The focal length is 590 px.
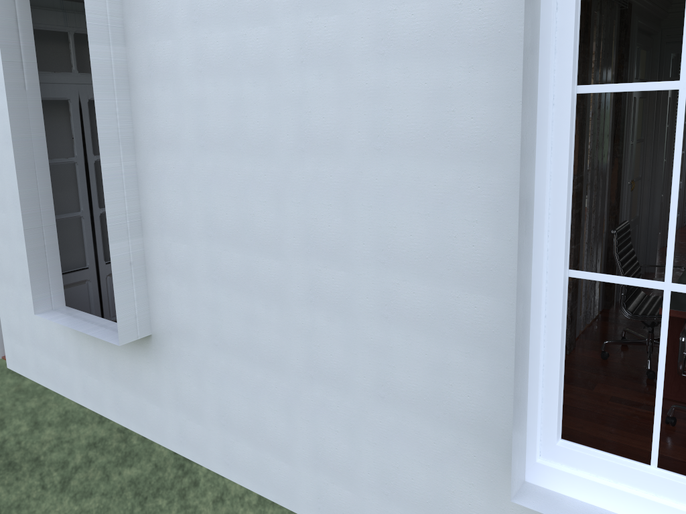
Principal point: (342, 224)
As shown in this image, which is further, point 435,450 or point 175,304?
point 175,304

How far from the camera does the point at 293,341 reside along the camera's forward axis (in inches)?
107

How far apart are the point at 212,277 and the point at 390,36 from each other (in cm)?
152

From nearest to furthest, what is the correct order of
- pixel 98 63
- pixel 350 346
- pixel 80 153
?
1. pixel 350 346
2. pixel 98 63
3. pixel 80 153

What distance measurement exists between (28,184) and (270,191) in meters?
1.95

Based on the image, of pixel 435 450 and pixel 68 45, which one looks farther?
pixel 68 45

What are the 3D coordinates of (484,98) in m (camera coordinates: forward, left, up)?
(1.98, -0.47, 0.42)

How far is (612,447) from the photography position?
3.36 metres

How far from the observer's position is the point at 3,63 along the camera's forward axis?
3519 mm

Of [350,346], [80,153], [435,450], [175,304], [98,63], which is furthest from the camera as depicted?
[80,153]

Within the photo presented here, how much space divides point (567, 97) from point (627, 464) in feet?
3.63

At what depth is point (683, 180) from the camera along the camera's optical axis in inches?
357

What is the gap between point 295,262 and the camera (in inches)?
103

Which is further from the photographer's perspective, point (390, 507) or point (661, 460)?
point (661, 460)

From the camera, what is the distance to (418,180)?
7.16ft

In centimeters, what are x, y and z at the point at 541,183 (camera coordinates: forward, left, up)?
(178, -59, 12)

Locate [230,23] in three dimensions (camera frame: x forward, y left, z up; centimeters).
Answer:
(263, 50, 89)

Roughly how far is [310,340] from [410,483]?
724 mm

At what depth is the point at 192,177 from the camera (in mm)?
2955

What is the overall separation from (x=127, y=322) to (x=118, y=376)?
2.08 ft

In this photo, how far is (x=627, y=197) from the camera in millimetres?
5684

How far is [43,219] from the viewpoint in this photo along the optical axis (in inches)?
149

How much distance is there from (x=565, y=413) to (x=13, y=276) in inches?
156
